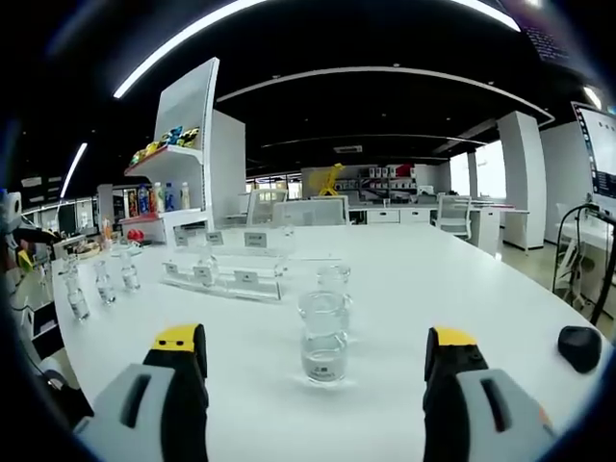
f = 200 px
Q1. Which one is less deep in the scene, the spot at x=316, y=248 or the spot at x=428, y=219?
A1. the spot at x=316, y=248

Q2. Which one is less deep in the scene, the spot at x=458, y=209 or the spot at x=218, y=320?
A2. the spot at x=218, y=320

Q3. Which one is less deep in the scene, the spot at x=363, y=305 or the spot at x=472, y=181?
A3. the spot at x=363, y=305

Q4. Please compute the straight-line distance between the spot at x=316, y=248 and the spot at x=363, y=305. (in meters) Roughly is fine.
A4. 0.4 metres

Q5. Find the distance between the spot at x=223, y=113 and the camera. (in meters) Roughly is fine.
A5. 3.0 metres

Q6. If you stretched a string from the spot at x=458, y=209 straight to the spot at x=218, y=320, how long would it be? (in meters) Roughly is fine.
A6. 2.7 metres

